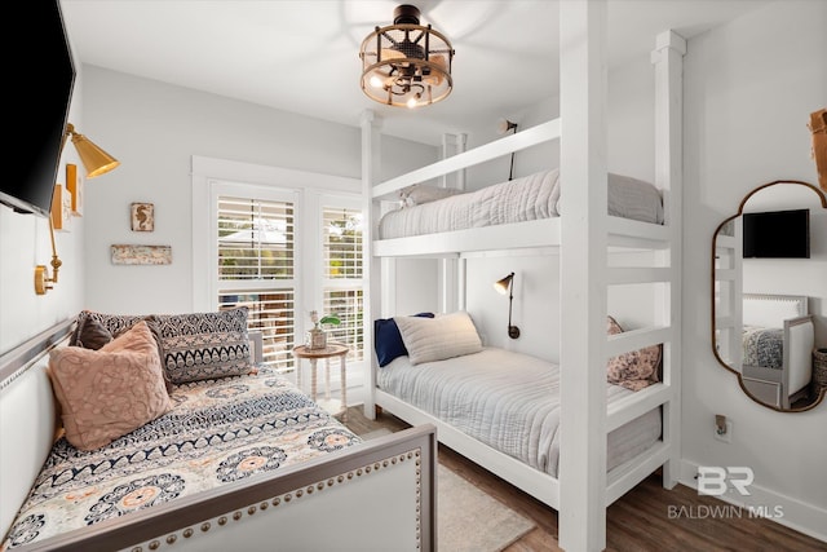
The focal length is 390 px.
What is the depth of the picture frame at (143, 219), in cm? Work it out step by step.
Edges: (142, 202), (142, 232)
Physical size ≈ 20.6 cm
Size in the image = 232 − 202 = 30 px
Distance from the camera = focal length × physical size ÷ size in the image = 390 × 20.6 ÷ 30 = 267.8 cm
